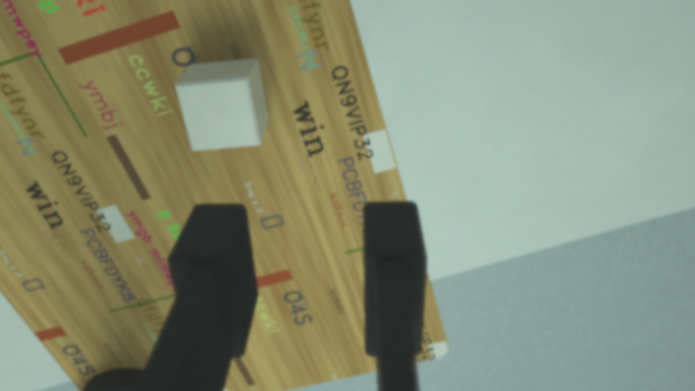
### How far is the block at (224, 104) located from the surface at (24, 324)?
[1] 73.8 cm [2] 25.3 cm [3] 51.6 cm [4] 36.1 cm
2

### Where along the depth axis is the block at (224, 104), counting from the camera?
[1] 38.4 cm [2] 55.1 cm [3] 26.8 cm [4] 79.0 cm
3

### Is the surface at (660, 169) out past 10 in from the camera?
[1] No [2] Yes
2

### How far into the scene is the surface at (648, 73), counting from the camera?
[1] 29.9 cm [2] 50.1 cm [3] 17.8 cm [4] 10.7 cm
1

